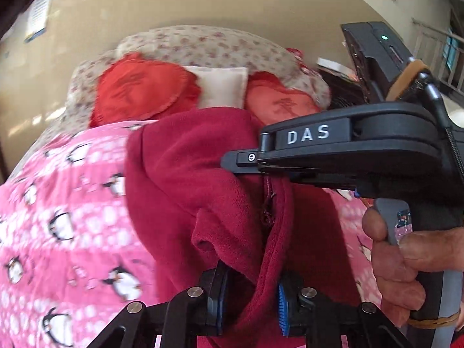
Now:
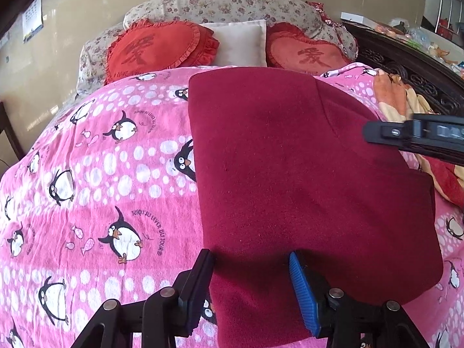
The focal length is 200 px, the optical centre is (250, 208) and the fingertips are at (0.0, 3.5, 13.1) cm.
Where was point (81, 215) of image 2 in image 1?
[83, 256]
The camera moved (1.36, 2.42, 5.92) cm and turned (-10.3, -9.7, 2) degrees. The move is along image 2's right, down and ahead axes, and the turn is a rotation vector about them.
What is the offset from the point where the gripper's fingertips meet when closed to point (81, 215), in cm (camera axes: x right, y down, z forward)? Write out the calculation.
Match in image 1: (83, 256)
Lens distortion: large, but it has little effect on this depth
With the camera's turn undone = (83, 256) rotated by (10.3, 9.7, -2) degrees = (138, 220)
Parallax in x = 138 - 81 = 57 px
Pixels from centre = 138 - 250 = -112 px
Depth = (focal length * move right - pixels from centre * move ahead) / parallax = (200 * 1.36 - (-112) * 5.92) / 57 = (272 - (-663.04)) / 57 = 935.04 / 57 = 16.4 cm
Right of the camera ~ -18.8 cm
Down from the camera ~ 0.8 cm
From the fingertips = (right, down, depth) - fingertips = (-18.8, 0.8, 16.4) - (0.0, 3.5, 13.1) = (-18.8, -2.7, 3.3) cm
Between the fingers? no
